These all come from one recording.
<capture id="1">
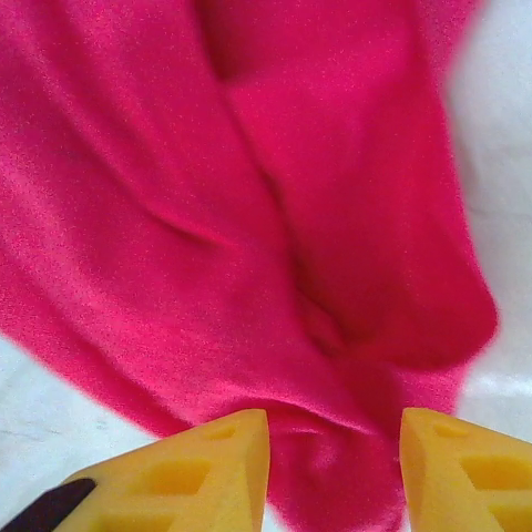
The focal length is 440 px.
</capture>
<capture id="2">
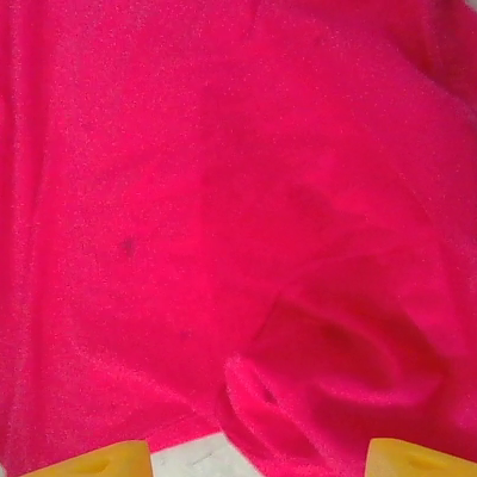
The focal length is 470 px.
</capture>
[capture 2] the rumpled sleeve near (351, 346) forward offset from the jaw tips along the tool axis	11.3 centimeters
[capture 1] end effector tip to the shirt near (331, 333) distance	5.6 centimeters
